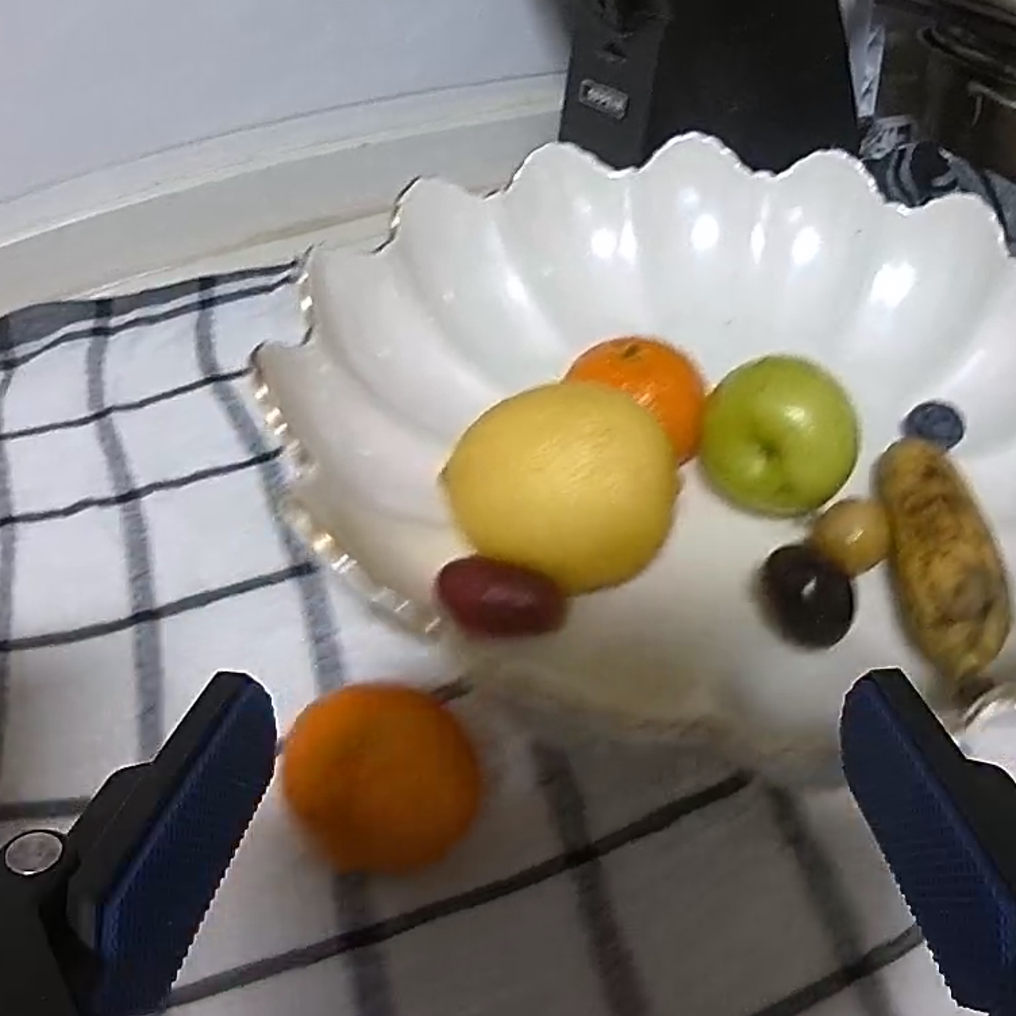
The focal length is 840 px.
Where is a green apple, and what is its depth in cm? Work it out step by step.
Pixel: (780, 428)
Edge pixels: (764, 518), (796, 357)
Span in pixels = √((796 - 764)² + (518 - 357)²) = 164 px
Real span ≈ 4.9 cm
Depth = focal length × real span / span in pixels = 840 × 4.9 / 164 = 25.1 cm
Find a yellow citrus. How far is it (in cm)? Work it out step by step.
Pixel: (557, 483)
Edge pixels: (462, 435), (671, 527)
Span in pixels = √((671 - 462)² + (527 - 435)²) = 228 px
Real span ≈ 6.0 cm
Depth = focal length × real span / span in pixels = 840 × 6.0 / 228 = 22.1 cm
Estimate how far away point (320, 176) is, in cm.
43.3
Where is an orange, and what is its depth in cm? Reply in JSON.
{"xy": [381, 777], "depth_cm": 16.5}
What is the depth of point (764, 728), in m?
0.197
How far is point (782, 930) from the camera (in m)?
0.165
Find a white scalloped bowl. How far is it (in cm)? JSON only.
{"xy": [680, 253], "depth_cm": 34.3}
